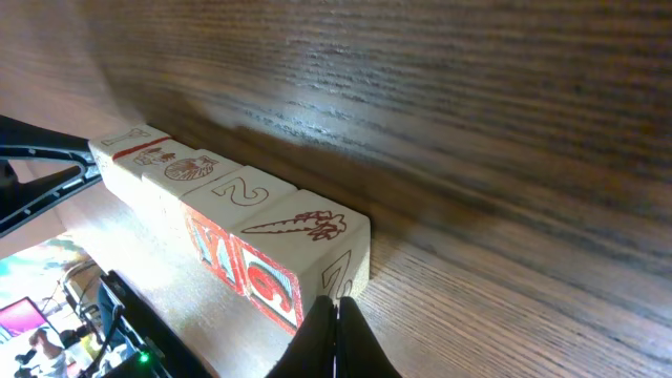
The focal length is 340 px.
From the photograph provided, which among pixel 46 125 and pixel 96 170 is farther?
pixel 46 125

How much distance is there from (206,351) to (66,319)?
230.3 centimetres

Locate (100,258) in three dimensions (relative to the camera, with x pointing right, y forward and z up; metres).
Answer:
(-0.394, 0.572, -0.120)

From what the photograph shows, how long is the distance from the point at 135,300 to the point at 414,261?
510 mm

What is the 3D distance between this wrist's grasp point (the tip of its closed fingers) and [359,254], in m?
0.019

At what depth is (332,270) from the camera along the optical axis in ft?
0.311

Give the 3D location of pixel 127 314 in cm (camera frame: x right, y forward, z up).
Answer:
(-28.6, 47.0, -17.6)

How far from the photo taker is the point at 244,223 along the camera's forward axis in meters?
0.102

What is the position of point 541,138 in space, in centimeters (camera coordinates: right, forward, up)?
(3.9, 6.4, 0.9)

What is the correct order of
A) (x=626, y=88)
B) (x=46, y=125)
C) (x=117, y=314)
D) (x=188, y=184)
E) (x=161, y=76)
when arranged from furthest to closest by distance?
(x=117, y=314) → (x=46, y=125) → (x=161, y=76) → (x=188, y=184) → (x=626, y=88)

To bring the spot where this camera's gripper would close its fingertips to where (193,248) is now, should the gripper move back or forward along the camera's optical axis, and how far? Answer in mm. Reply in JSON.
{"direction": "forward", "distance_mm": 33}

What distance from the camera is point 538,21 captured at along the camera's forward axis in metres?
0.057

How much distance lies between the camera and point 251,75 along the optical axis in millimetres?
112

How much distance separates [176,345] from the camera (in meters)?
0.422

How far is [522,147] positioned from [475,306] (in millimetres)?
47

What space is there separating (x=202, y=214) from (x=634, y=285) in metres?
0.108

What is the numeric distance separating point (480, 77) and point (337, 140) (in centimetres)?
4.3

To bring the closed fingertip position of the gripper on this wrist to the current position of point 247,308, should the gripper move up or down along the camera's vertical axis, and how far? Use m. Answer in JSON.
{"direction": "down", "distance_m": 0.039}

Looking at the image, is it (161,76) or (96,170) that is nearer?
(161,76)

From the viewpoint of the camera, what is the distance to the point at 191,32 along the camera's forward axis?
0.406ft

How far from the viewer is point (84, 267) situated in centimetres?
202.0

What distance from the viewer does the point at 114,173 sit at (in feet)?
0.513

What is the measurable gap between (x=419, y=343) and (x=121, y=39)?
0.189m

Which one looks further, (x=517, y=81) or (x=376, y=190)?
(x=376, y=190)

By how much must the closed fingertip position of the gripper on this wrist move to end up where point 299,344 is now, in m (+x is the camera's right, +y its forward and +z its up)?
(-0.006, -0.030, 0.005)

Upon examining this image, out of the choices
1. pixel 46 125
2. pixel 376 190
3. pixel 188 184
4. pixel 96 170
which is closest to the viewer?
pixel 376 190

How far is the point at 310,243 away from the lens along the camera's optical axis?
9.3cm
